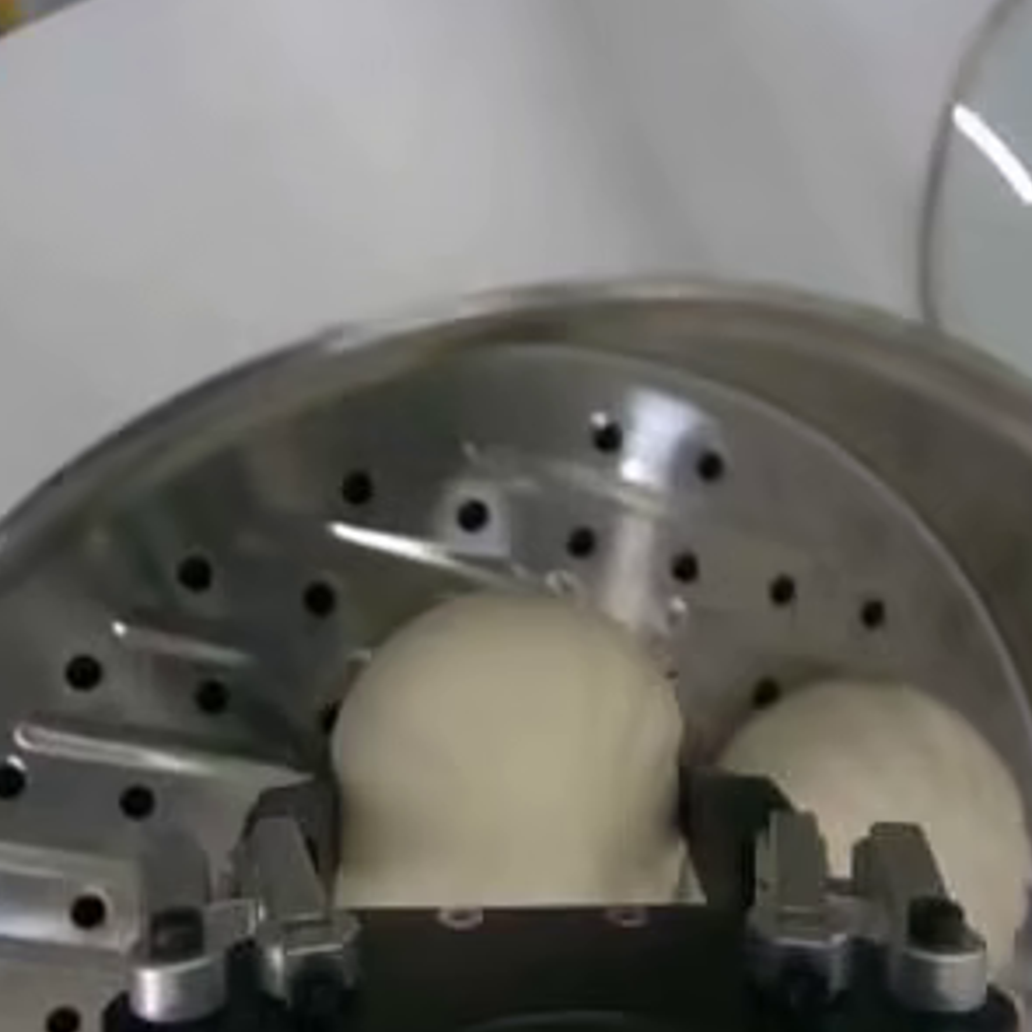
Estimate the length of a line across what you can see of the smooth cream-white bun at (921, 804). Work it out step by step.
Actual size ≈ 6.6 cm
Opposite edges: (772, 708), (1028, 873)
Size in pixels = √((1028 − 772)² + (873 − 708)²) = 305 px
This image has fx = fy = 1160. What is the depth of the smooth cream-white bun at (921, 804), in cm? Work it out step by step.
Depth = focal length × actual size / size in pixels = 1160 × 6.6 / 305 = 25.1 cm
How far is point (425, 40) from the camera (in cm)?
37.5
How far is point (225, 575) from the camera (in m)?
0.22
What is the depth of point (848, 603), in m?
0.26
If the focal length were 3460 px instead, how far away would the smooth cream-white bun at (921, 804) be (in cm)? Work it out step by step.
Depth = focal length × actual size / size in pixels = 3460 × 6.6 / 305 = 74.9 cm
